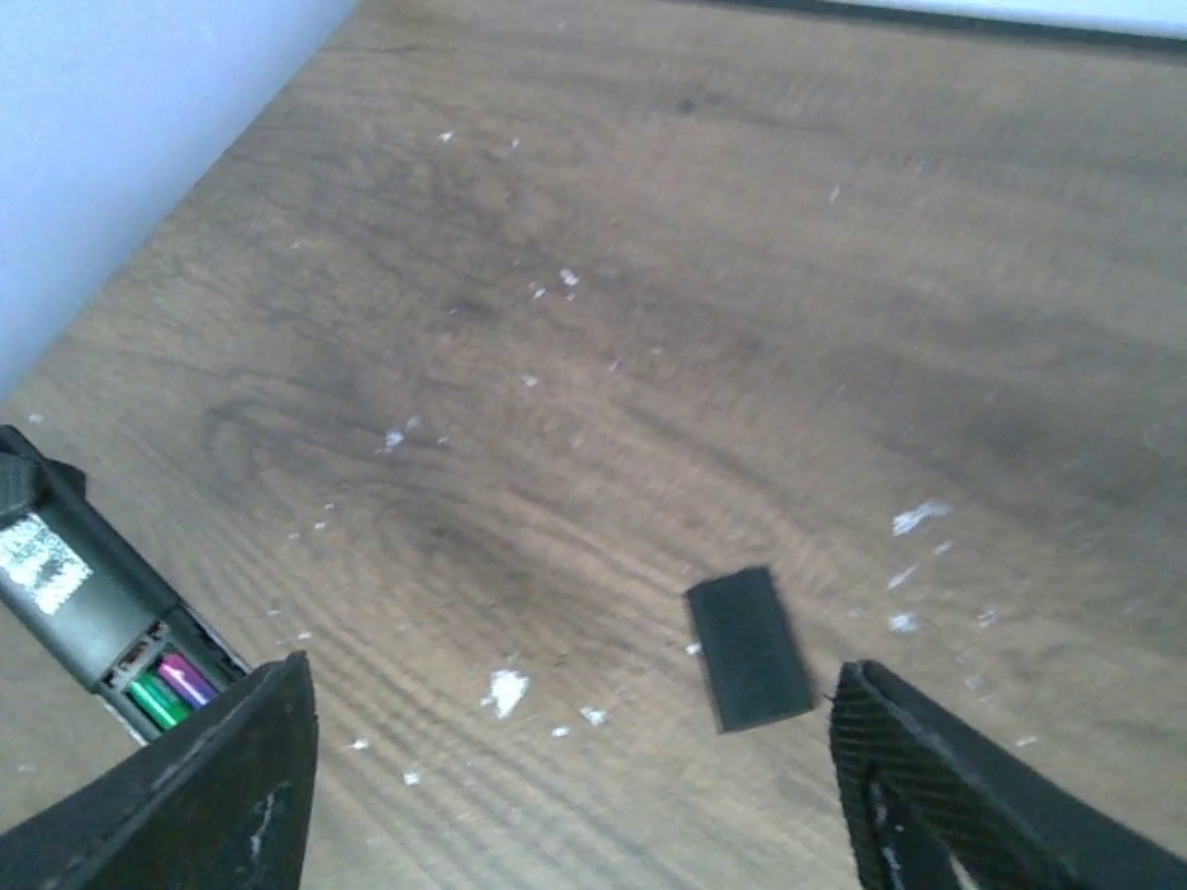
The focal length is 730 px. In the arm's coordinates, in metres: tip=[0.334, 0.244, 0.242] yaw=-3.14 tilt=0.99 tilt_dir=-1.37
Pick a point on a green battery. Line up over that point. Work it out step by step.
Green battery: at (151, 694)
Going straight down, the gripper lands at: (760, 806)
Offset right in the image ≈ -0.173 m
Offset up in the image ≈ 0.025 m
Image right, in the arm's axes = (cos(yaw), sin(yaw)) = (cos(-3.14), sin(-3.14)) = (-1.000, -0.002)
Image up, in the arm's axes = (-sin(yaw), cos(yaw)) = (0.002, -1.000)
Move = offset right · image right + offset up · image up = -0.173 · (-1.000, -0.002) + 0.025 · (0.002, -1.000) = (0.173, -0.025) m
Target = tip + move = (0.334, 0.244) + (0.173, -0.025) = (0.507, 0.219) m
Distance to move = √(0.173² + (-0.025)²) = 0.175 m
Lined up already (within 0.02 m)? 0.175 ≥ 0.02, so no
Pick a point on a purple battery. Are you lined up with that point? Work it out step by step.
Purple battery: at (182, 677)
Going straight down, the gripper lands at: (760, 806)
Offset right in the image ≈ -0.163 m
Offset up in the image ≈ 0.030 m
Image right, in the arm's axes = (cos(yaw), sin(yaw)) = (cos(-3.14), sin(-3.14)) = (-1.000, -0.002)
Image up, in the arm's axes = (-sin(yaw), cos(yaw)) = (0.002, -1.000)
Move = offset right · image right + offset up · image up = -0.163 · (-1.000, -0.002) + 0.030 · (0.002, -1.000) = (0.163, -0.030) m
Target = tip + move = (0.334, 0.244) + (0.163, -0.030) = (0.497, 0.214) m
Distance to move = √(0.163² + (-0.030)²) = 0.166 m
Lined up (within 0.02 m)? 0.166 ≥ 0.02, so no
